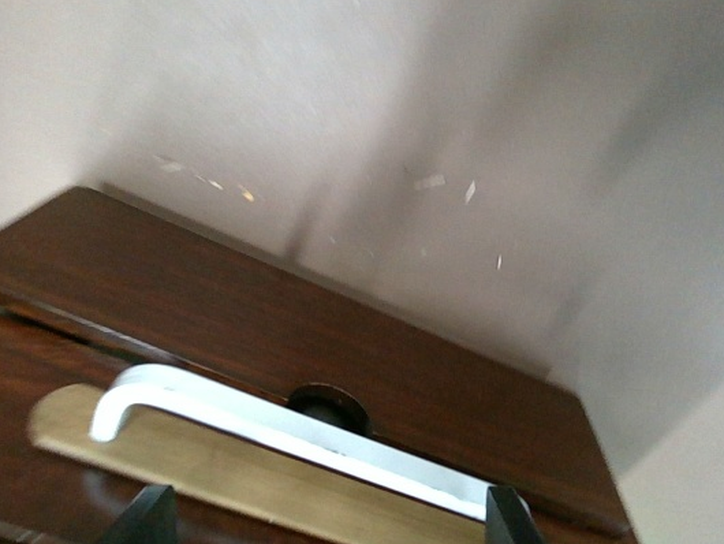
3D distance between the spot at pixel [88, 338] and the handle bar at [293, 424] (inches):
3.8
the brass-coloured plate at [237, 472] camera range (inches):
7.4
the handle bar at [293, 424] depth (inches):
7.0
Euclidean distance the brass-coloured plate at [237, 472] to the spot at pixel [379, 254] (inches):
6.3
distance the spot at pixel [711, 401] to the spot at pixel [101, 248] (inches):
15.2
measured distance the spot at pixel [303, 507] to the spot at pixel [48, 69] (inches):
9.8
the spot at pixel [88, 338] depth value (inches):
8.4
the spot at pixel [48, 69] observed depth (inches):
10.8
